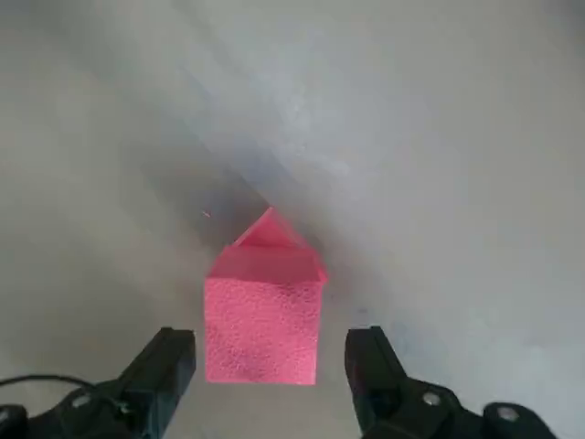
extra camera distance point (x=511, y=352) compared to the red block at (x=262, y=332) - 0.140 metres.
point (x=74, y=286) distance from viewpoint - 0.303 metres.
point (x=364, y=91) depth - 0.278 metres.
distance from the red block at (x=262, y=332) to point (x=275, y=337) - 0.007 metres.
